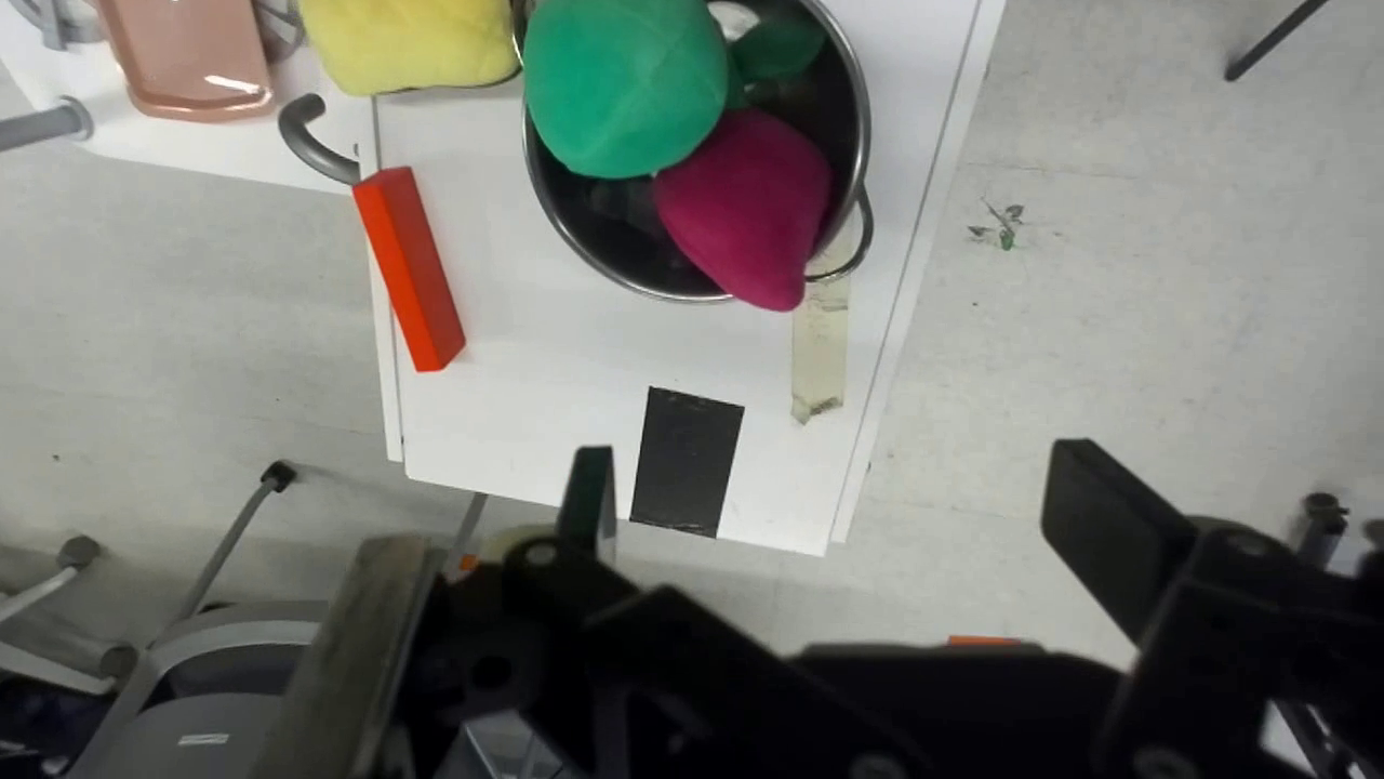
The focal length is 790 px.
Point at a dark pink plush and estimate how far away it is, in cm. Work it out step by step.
Pixel: (746, 201)
Edges: (699, 268), (817, 150)
Size in pixels = √((817 − 699)² + (268 − 150)²) = 167 px
True size ≈ 5.7 cm
Depth = focal length × true size / size in pixels = 790 × 5.7 / 167 = 27.0 cm
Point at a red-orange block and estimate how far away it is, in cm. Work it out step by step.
Pixel: (412, 269)
Edges: (378, 171), (444, 367)
Size in pixels = √((444 − 378)² + (367 − 171)²) = 207 px
True size ≈ 9.1 cm
Depth = focal length × true size / size in pixels = 790 × 9.1 / 207 = 34.7 cm
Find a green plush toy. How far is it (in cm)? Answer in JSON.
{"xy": [627, 87], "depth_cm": 22.5}
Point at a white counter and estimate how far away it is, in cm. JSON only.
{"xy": [531, 412], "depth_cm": 40.9}
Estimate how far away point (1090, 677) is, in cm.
9.1
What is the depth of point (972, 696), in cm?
8.8
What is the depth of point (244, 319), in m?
1.380
